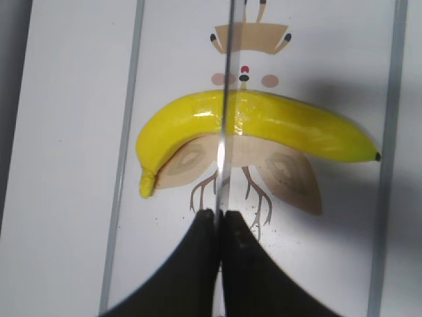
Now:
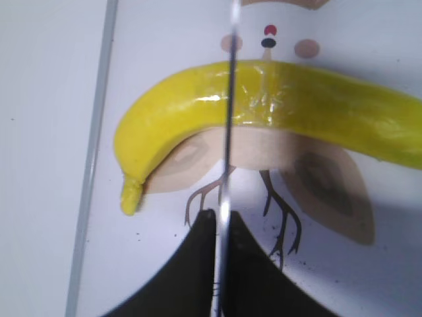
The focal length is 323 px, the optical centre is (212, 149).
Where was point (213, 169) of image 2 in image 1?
[209, 168]
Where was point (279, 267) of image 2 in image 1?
[258, 236]
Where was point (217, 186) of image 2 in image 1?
[212, 180]
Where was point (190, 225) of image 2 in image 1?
[194, 209]
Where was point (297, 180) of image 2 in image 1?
[267, 172]
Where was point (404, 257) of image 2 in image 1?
[343, 222]
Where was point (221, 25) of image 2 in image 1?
[211, 66]
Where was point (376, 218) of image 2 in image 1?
[322, 196]
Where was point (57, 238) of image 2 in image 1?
[94, 226]
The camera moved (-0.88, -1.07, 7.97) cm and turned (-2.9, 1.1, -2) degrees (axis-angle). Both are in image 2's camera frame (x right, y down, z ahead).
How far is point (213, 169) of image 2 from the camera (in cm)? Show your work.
Same point in image 1: (209, 168)
Lens distortion: small
With the camera's turn undone = (209, 168) rotated by (2.9, -1.1, 2) degrees = (202, 151)
Shift in y = 151 - 169 = -18 px
Pixels from centre = 151 - 149 = 2 px
Depth = (focal length * move down - pixels from centre * move ahead) / shift = (323 * (-1.07) - 2 * 7.97) / (-18) = (-345.61 - 15.94) / (-18) = -361.55 / (-18) = 20.1 cm
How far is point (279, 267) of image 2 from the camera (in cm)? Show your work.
Same point in image 1: (258, 236)
Lens distortion: small
With the camera's turn undone = (258, 236) rotated by (2.9, -1.1, 2) degrees = (248, 220)
Shift in y = 220 - 267 = -47 px
Pixels from centre = 220 - 149 = 71 px
Depth = (focal length * move down - pixels from centre * move ahead) / shift = (323 * (-1.07) - 71 * 7.97) / (-47) = (-345.61 - 565.87) / (-47) = -911.48 / (-47) = 19.4 cm
